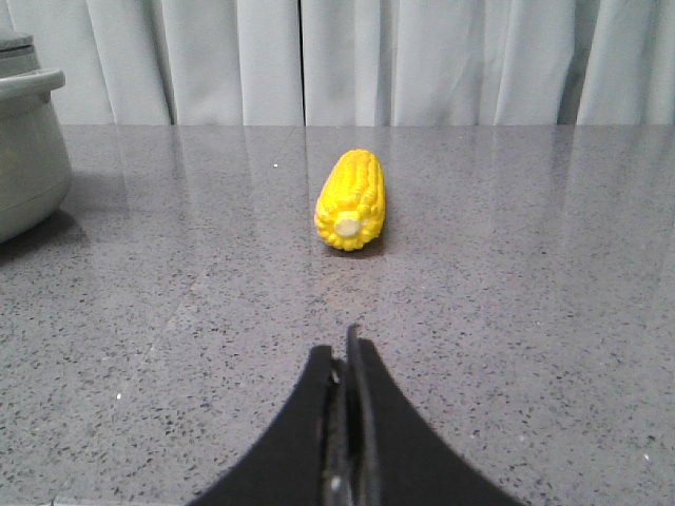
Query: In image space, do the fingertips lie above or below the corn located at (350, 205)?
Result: below
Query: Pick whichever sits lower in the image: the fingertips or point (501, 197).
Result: the fingertips
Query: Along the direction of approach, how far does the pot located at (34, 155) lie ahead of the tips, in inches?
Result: 11.0 in
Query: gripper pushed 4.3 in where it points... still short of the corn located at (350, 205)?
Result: yes
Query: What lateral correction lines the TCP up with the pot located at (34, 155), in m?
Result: left: 0.223 m
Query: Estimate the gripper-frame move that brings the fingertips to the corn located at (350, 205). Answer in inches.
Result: right: 0.3 in; down: 1.2 in; forward: 9.6 in
